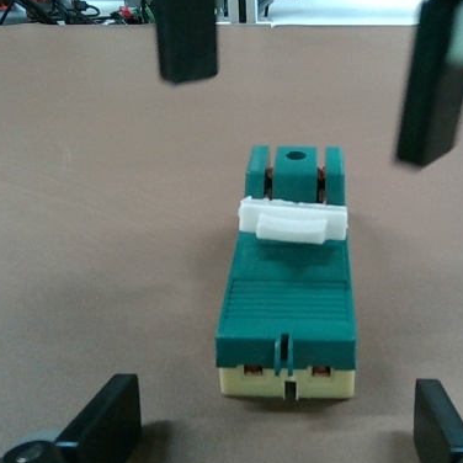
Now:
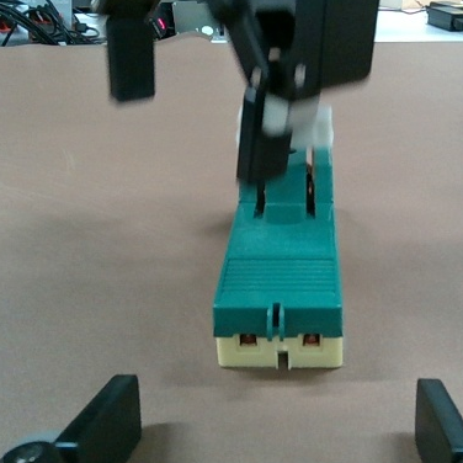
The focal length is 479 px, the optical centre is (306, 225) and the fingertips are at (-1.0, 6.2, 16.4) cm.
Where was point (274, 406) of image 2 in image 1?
[280, 441]
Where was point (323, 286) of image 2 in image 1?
[335, 314]
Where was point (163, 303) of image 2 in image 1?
[163, 318]
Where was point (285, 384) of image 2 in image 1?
[292, 417]
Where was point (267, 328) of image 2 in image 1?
[275, 360]
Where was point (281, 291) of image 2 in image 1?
[290, 319]
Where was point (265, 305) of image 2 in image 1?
[272, 336]
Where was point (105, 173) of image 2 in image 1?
[104, 169]
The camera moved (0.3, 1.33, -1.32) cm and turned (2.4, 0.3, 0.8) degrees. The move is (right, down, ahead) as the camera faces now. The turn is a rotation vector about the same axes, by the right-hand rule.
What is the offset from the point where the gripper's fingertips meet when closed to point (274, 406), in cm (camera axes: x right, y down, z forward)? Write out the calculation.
In image 1: (280, 441)
Lens distortion: small
Without the rotation = (280, 441) rotated by (-2.4, -0.3, -0.8) degrees = (280, 466)
Disparity in y = 466 − 406 = 60 px
Pixels from centre = 466 − 225 = 241 px
Depth = (focal length × move down − pixels from centre × move ahead) / disparity = (479 × 1.33 − 241 × (-1.32)) / 60 = (637.07 − (-318.12)) / 60 = 955.19 / 60 = 15.9 cm
Right of the camera = (x − centre x) × depth / focal length = (274 − 306) × 15.9 / 479 = -1.1 cm
Down from the camera = (y − centre y) × depth / focal length = (406 − 225) × 15.9 / 479 = 6.0 cm
From the fingertips = (right, down, depth) − fingertips = (-1.1, 6.0, 15.9) − (-1.0, 6.2, 16.4) = (-0.1, -0.2, -0.5) cm
Between the fingers? yes
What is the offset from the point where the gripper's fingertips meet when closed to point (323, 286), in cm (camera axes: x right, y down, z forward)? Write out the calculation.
In image 1: (335, 314)
Lens distortion: small
Without the rotation = (335, 314) rotated by (-2.4, -0.3, -0.8) degrees = (334, 334)
Disparity in y = 334 − 286 = 48 px
Pixels from centre = 334 − 225 = 109 px
Depth = (focal length × move down − pixels from centre × move ahead) / disparity = (479 × 1.33 − 109 × (-1.32)) / 48 = (637.07 − (-143.88)) / 48 = 780.95 / 48 = 16.3 cm
Right of the camera = (x − centre x) × depth / focal length = (323 − 306) × 16.3 / 479 = 0.6 cm
Down from the camera = (y − centre y) × depth / focal length = (286 − 225) × 16.3 / 479 = 2.1 cm
From the fingertips = (right, down, depth) − fingertips = (0.6, 2.1, 16.3) − (-1.0, 6.2, 16.4) = (1.6, -4.1, -0.1) cm
Between the fingers? no
